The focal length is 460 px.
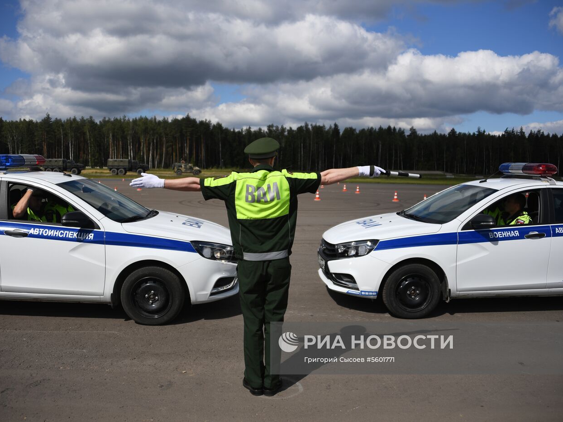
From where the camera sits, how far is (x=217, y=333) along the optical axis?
497 cm

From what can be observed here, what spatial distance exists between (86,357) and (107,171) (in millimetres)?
71248

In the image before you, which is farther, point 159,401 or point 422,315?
point 422,315

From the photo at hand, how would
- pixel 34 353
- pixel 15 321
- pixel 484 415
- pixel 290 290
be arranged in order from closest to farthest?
pixel 484 415
pixel 34 353
pixel 15 321
pixel 290 290

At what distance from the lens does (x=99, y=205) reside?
555 centimetres

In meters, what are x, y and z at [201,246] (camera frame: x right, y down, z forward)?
(-0.92, 0.41, 5.28)

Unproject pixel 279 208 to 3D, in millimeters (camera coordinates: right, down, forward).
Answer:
(-20, -17, 3553)

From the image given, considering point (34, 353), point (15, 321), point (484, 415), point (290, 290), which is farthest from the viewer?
point (290, 290)

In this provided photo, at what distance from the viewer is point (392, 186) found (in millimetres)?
38524

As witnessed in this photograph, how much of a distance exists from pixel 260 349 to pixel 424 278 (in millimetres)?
2681

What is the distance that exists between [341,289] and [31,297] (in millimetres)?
3627

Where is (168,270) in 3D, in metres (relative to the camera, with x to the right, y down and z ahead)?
(-1.28, 0.67, 5.13)

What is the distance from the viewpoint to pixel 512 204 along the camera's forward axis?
20.0ft

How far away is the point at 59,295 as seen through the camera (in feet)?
16.9

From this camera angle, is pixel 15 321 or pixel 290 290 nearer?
pixel 15 321

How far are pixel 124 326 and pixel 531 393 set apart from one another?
159 inches

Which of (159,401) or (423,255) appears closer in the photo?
(159,401)

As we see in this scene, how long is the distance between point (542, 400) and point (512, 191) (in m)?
2.98

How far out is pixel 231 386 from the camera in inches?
148

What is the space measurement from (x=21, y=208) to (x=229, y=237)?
246 cm

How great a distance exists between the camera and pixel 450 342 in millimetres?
4834

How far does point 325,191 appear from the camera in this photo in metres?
29.2

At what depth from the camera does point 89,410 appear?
11.0 feet
